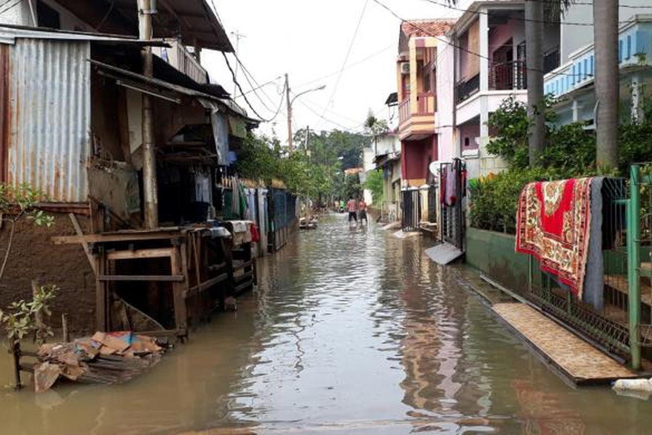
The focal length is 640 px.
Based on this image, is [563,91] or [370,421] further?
[563,91]

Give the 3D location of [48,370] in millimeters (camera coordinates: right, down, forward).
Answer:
(-2742, 1509, 6305)

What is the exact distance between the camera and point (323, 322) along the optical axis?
9.40 metres

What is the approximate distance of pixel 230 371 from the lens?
698cm

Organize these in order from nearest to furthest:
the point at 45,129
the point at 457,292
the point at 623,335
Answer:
the point at 623,335 → the point at 45,129 → the point at 457,292

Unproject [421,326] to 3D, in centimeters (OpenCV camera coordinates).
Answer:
(135, 154, 904)

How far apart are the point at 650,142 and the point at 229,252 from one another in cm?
801

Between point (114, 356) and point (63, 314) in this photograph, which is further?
point (63, 314)

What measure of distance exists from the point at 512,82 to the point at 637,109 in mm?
10527

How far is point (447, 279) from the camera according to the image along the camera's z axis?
13961 millimetres

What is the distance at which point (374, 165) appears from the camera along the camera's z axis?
190 feet

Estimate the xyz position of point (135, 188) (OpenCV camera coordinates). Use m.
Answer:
(-2.85, -0.43, 9.53)

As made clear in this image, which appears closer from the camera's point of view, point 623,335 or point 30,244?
point 623,335

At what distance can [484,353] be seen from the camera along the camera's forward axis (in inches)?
292

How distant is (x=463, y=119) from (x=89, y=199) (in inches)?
747

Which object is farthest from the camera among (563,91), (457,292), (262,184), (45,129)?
(262,184)

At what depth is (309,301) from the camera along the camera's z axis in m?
11.4

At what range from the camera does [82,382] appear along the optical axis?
6.48 meters

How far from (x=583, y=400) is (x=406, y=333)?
3.29 metres

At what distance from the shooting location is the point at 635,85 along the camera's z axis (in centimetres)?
1283

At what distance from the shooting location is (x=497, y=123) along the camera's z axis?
1513 cm

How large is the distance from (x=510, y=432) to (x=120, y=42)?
21.4 ft

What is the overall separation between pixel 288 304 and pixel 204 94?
4.08 m
